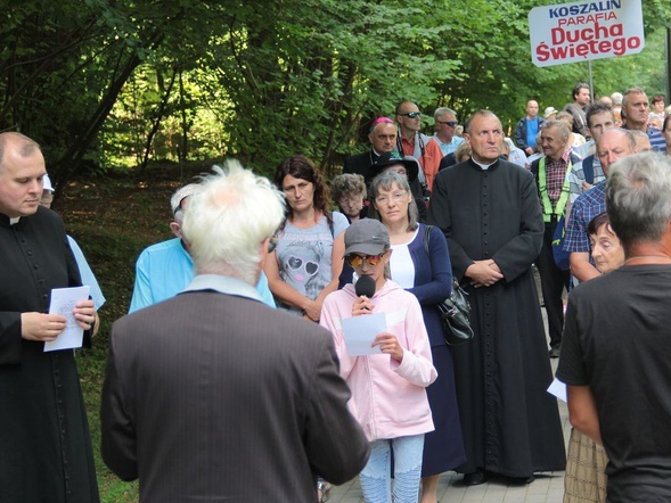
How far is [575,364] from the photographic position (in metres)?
4.02

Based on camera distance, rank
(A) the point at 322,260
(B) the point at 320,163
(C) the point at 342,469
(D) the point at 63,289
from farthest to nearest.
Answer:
(B) the point at 320,163 → (A) the point at 322,260 → (D) the point at 63,289 → (C) the point at 342,469

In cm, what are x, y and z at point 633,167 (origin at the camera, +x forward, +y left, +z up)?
(400, -96, 27)

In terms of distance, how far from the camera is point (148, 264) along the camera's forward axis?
5806mm

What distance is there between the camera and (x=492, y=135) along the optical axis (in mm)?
8121

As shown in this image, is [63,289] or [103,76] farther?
[103,76]

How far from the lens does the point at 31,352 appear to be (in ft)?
18.8

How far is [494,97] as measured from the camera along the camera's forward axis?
26260 mm

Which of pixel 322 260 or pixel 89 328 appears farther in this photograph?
pixel 322 260

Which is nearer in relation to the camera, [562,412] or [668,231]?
[668,231]

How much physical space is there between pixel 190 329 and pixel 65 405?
105 inches

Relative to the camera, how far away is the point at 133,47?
903cm

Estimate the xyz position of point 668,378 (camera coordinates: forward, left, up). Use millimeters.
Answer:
(3845, -1022, -390)

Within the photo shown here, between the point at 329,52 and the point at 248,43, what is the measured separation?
4.11 ft

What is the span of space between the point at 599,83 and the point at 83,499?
2374 cm

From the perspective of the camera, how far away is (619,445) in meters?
3.94

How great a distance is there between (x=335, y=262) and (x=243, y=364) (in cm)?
420

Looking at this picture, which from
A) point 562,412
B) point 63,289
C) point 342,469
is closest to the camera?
point 342,469

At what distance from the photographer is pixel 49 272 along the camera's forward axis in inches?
231

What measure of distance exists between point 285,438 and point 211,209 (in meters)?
0.66

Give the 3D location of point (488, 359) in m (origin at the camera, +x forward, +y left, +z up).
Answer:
(8.04, -0.98, -0.69)

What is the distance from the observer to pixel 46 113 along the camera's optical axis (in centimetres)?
1406

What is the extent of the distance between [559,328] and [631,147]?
4.88 meters
